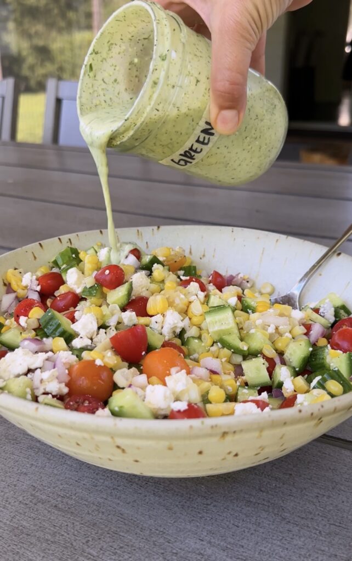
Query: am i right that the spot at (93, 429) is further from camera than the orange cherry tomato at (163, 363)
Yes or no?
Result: no
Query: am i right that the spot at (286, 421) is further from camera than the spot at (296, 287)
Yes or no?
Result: no
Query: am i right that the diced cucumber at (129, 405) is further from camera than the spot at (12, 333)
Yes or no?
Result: no
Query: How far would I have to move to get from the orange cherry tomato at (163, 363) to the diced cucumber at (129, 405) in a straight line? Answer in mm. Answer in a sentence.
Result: The segment joining the orange cherry tomato at (163, 363) and the diced cucumber at (129, 405) has a length of 60 mm.
